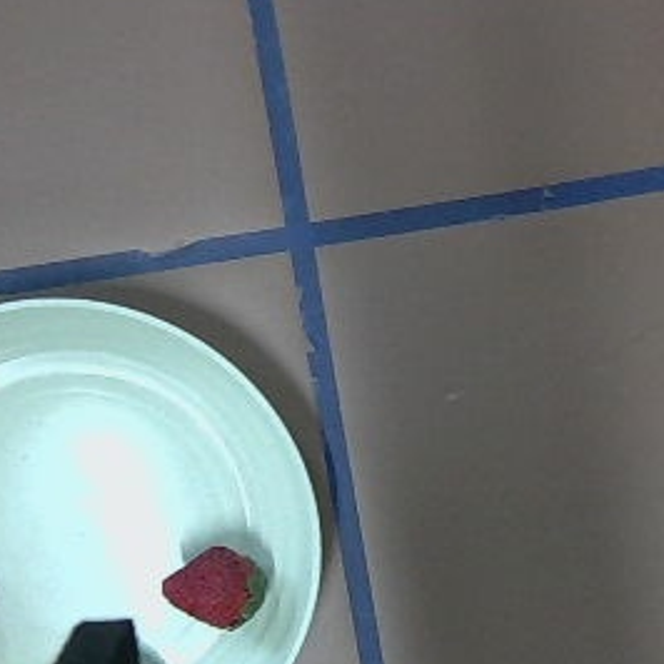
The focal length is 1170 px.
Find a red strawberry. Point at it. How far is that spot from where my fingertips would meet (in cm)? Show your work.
Where the fingertips would meet: at (488, 646), depth ≈ 15.9 cm
Red strawberry: at (220, 585), depth ≈ 45.2 cm
Forward = object depth - fingertip depth = 45.2 - 15.9 = 29.3 cm
Right of the fingertips ≈ -8.3 cm
Down from the fingertips ≈ 4.7 cm
Straight-line distance = √(forward² + right² + down²) = √(29.3² + (-8.3)² + 4.7²) = 30.8 cm
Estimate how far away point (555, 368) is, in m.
0.474
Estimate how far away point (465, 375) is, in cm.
47.4
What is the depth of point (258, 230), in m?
0.463
